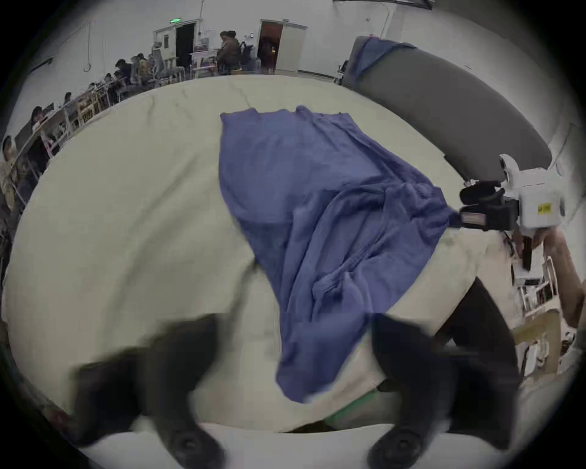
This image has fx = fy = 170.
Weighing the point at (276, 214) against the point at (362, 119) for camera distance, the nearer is the point at (276, 214).
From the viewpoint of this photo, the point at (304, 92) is 58 cm away.
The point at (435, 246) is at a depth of 23 cm.
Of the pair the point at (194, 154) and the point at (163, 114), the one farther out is the point at (163, 114).
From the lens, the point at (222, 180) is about 22 cm away.
